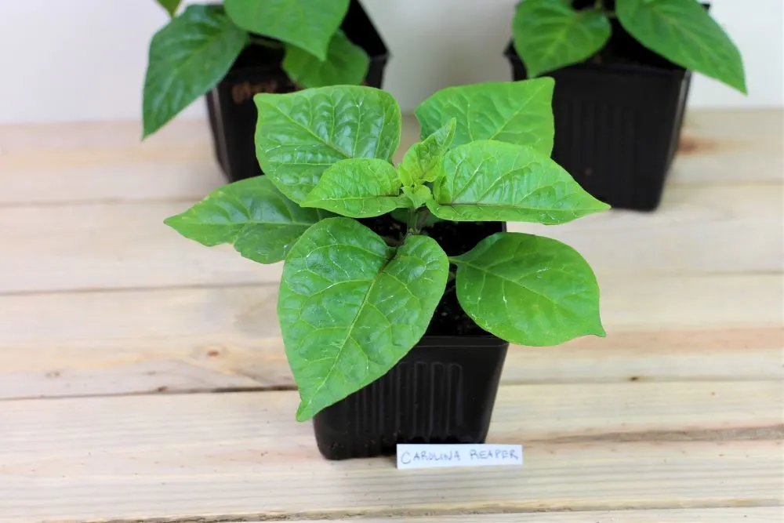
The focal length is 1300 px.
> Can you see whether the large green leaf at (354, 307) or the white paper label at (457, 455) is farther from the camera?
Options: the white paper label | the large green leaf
the white paper label
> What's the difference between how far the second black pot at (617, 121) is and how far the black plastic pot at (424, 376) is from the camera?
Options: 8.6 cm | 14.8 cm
14.8 cm
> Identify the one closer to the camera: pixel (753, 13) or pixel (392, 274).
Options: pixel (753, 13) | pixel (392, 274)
pixel (392, 274)
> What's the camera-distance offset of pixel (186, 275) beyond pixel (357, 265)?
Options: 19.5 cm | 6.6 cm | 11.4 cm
19.5 cm
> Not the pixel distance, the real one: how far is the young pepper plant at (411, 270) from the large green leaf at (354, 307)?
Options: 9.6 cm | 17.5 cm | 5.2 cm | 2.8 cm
2.8 cm
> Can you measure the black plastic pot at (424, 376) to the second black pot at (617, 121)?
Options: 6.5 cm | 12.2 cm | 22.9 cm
22.9 cm
